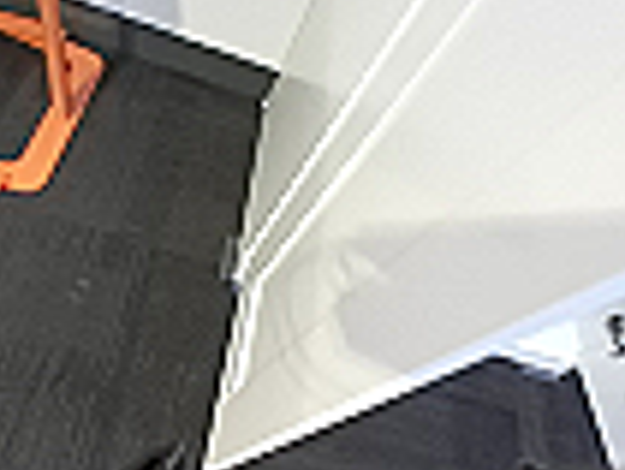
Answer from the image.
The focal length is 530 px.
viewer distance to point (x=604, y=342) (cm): 132.4
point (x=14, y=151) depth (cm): 100.7
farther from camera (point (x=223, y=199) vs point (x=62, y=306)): point (x=223, y=199)
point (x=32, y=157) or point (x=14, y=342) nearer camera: point (x=14, y=342)
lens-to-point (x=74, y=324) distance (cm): 91.1
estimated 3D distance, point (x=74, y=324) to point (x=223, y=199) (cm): 42.3
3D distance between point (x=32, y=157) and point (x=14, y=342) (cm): 38.0
